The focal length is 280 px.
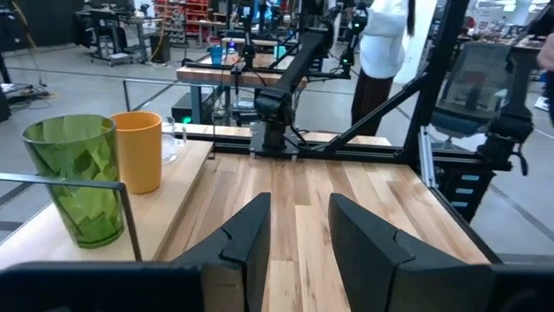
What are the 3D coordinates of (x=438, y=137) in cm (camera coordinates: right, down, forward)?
(157.9, -20.9, 276.1)

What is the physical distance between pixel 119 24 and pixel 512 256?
611.6cm

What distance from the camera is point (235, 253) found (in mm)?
62

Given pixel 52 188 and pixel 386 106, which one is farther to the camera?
pixel 386 106

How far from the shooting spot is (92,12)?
4.69 m

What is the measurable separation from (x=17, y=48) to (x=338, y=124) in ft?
12.97

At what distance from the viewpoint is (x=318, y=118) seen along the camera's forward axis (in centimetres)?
323.7

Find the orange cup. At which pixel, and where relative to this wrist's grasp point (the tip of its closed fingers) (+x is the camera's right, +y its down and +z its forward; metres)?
[140,150], offset (-0.224, -0.032, 0.321)

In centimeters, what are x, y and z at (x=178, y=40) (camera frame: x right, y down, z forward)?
(-184.1, -216.7, 511.3)

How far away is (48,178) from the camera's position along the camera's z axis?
0.27 m

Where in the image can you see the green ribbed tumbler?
[74,177]

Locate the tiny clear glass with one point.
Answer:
(170, 143)

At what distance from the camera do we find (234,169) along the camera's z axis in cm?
67.1

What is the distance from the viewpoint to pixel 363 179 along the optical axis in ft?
2.20

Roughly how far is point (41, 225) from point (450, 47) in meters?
0.83

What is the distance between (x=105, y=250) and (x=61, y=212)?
0.235 ft

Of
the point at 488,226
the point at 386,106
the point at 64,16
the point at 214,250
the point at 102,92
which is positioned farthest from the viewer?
the point at 64,16

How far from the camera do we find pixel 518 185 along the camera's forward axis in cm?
254.9

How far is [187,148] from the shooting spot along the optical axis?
644mm

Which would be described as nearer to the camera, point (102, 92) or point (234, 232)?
point (234, 232)
